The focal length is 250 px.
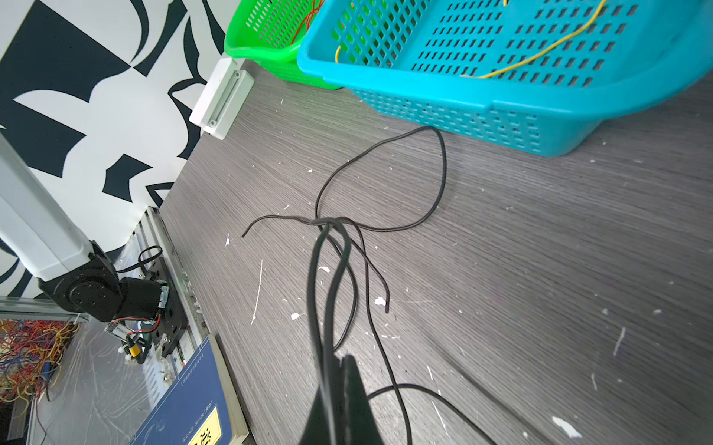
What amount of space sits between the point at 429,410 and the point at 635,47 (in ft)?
0.93

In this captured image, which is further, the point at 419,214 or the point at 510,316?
the point at 419,214

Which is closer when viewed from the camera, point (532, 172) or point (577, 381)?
point (577, 381)

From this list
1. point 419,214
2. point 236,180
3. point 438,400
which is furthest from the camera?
point 236,180

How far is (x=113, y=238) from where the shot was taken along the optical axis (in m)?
0.61

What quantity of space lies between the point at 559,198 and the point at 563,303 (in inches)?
2.71

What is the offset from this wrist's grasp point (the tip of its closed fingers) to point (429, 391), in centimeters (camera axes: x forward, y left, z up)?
(9.4, -6.5, -6.8)

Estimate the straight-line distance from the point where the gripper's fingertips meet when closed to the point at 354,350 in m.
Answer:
0.15

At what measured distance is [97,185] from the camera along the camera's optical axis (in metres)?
0.55

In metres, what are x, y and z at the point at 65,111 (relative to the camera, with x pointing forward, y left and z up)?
(0.479, 0.535, 0.204)

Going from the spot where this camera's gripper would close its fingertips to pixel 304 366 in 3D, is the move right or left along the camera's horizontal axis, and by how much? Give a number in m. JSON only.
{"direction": "left", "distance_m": 0.040}

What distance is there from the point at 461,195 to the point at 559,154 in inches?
2.78

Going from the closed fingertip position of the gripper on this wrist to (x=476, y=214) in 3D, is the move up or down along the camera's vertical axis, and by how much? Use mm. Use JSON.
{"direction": "up", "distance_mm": 58}

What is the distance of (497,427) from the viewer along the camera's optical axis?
0.535 ft

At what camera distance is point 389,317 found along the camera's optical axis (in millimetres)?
223

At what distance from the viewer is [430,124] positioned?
0.24 m

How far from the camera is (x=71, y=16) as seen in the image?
1.453ft

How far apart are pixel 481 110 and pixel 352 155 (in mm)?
193

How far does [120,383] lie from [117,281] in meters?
0.20

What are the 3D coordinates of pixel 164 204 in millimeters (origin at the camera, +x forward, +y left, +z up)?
(593, 424, 44)

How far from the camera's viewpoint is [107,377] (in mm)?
472

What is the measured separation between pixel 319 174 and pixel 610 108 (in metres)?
0.27

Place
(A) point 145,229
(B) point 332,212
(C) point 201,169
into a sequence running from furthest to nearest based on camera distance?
(A) point 145,229, (C) point 201,169, (B) point 332,212

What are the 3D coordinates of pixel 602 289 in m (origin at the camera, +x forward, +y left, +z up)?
(0.155, -0.162, -0.038)

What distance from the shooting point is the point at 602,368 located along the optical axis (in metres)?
0.15

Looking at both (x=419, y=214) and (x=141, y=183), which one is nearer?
(x=419, y=214)

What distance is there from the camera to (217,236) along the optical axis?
42.5 cm
